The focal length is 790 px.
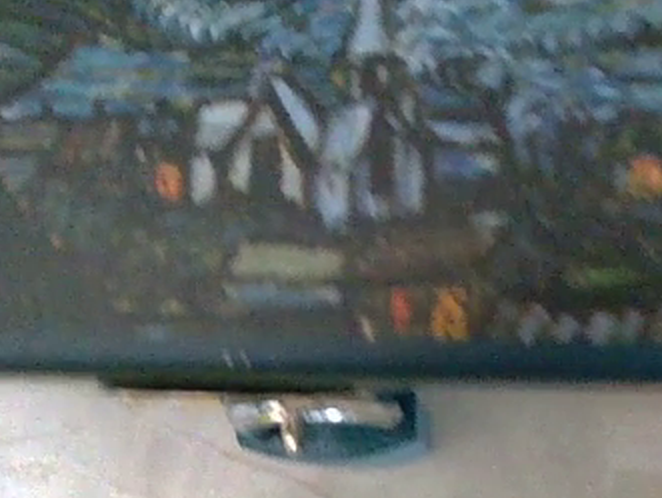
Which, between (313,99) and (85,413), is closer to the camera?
(313,99)

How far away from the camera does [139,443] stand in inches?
5.38

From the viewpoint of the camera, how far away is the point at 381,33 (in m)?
0.059

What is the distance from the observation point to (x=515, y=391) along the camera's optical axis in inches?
4.90

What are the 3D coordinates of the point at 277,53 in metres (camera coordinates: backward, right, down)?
(-0.060, -0.004, -0.015)

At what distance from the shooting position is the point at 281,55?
6.0 centimetres

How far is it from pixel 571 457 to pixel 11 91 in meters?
0.095

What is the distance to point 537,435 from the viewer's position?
122 millimetres

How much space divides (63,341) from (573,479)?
88mm

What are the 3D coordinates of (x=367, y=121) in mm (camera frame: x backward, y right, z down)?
(-57, 3, -9)

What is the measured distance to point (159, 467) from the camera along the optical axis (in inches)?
5.31

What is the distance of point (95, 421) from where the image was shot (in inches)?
5.48

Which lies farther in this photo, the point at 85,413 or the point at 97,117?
the point at 85,413

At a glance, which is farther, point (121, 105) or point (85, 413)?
point (85, 413)

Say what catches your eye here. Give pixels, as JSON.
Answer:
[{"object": "small bluish metal padlock", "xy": [327, 425]}]

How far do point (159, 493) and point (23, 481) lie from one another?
0.96 inches

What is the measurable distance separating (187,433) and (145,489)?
0.037 ft

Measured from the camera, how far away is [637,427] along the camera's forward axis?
4.68 inches
